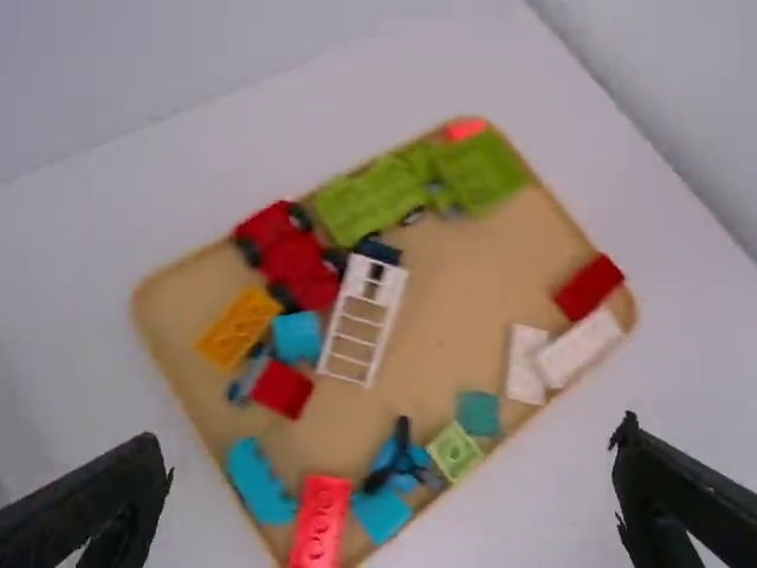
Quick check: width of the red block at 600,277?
About 3.2 cm.
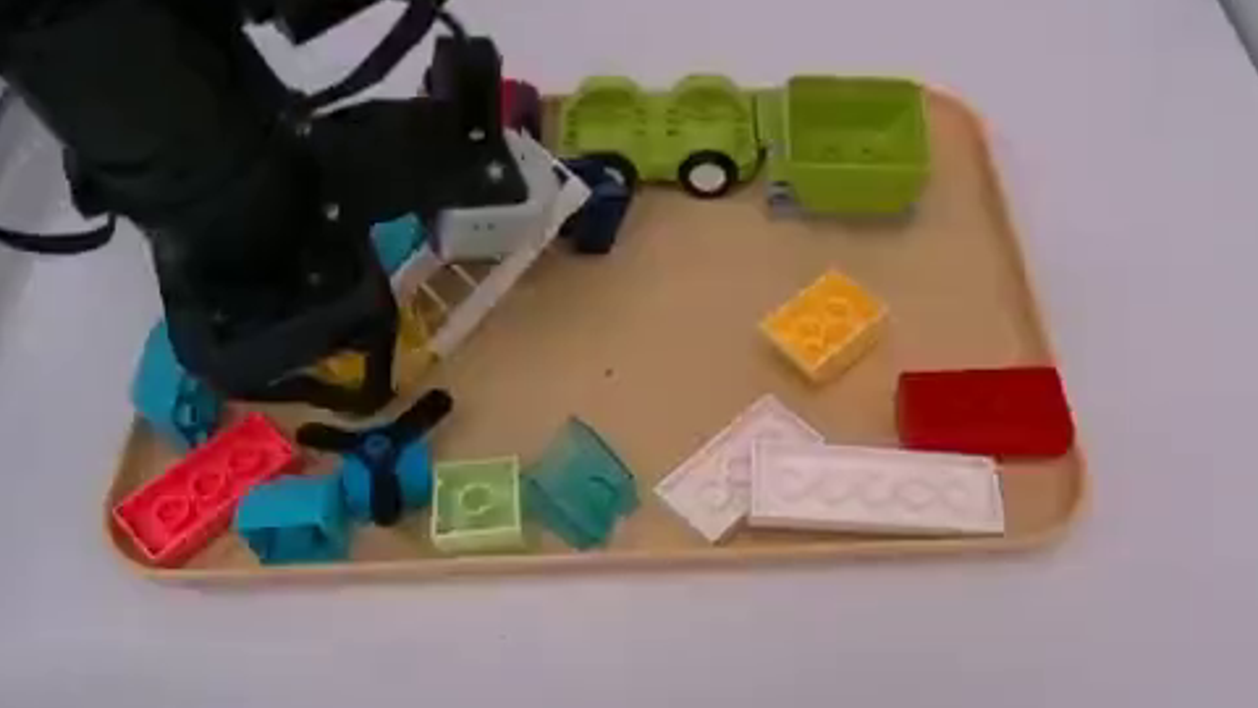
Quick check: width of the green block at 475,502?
About 3.3 cm.
